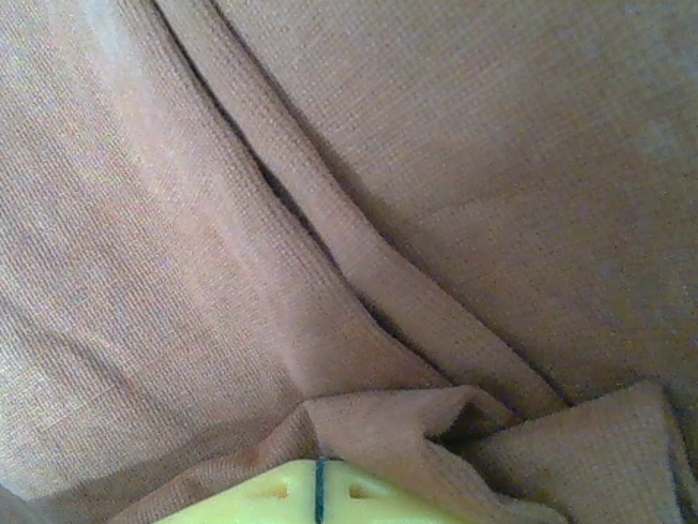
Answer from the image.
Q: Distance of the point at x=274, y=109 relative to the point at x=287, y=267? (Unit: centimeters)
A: 2.5 centimeters.
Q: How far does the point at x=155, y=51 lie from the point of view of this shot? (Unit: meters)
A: 0.092 meters.
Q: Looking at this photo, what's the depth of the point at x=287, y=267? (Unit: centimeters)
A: 9.2 centimeters.
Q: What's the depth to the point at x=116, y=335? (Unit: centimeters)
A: 11.1 centimeters.
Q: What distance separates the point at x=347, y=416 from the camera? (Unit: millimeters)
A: 89 millimeters.
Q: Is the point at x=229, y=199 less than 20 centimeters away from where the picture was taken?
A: Yep.
